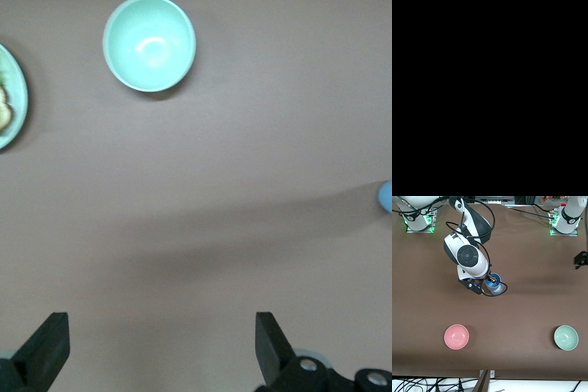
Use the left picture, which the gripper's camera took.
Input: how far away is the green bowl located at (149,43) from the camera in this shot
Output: Roughly 511 mm from the viewpoint.
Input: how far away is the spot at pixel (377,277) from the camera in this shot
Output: Roughly 590 mm from the viewpoint.
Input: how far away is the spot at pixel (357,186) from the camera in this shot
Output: Roughly 564 mm from the viewpoint.
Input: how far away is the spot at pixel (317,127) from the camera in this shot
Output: Roughly 547 mm from the viewpoint.
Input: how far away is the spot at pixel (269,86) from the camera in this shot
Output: Roughly 535 mm from the viewpoint.
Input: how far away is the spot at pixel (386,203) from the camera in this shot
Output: Roughly 543 mm from the viewpoint.
